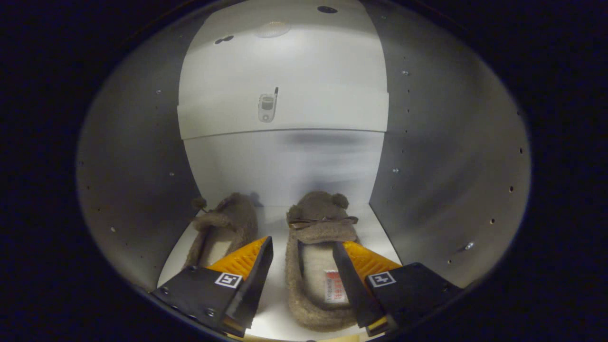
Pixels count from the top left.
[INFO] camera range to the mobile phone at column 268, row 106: 8.0 inches
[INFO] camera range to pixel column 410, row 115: 6.0 inches
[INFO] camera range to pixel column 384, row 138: 9.0 inches
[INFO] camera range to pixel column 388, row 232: 8.3 inches
